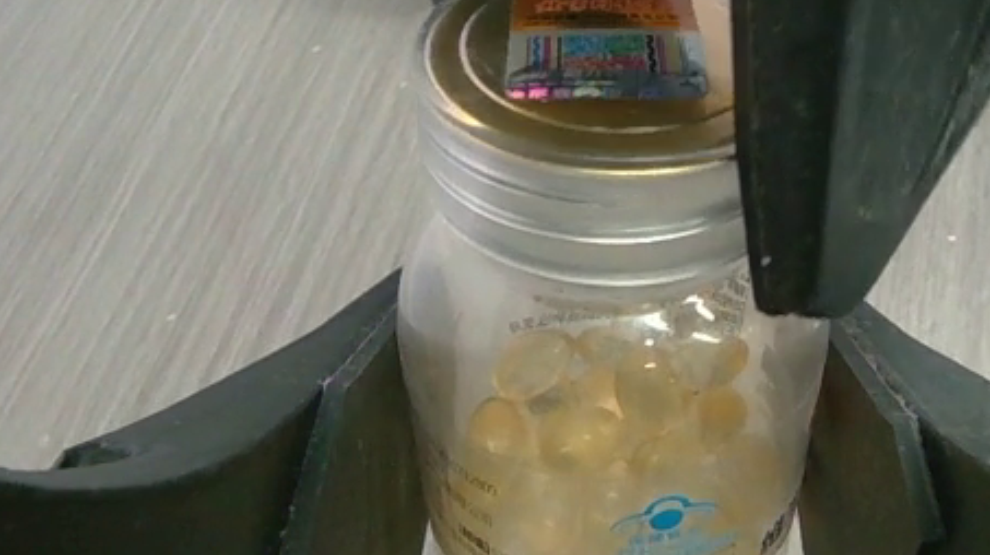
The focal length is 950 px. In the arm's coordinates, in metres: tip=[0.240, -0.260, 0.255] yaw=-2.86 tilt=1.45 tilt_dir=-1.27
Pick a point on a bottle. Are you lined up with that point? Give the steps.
Bottle: at (610, 385)
Where the gripper would land if it went straight down: (606, 279)
Offset right in the picture ~ 0.007 m
Offset up in the picture ~ -0.033 m
Picture right, in the arm's axes = (cos(yaw), sin(yaw)) = (cos(-2.86), sin(-2.86)) = (-0.961, -0.278)
Picture up, in the arm's axes = (-sin(yaw), cos(yaw)) = (0.278, -0.961)
Move = offset right * picture right + offset up * picture up = 0.007 * (-0.961, -0.278) + (-0.033) * (0.278, -0.961) = (-0.016, 0.030) m
Goal = tip + move = (0.240, -0.260) + (-0.016, 0.030) = (0.224, -0.230) m
Length of the move = sqrt((-0.016)**2 + 0.030**2) = 0.034 m
Lined up (within 0.02 m)? 0.034 >= 0.02, so no
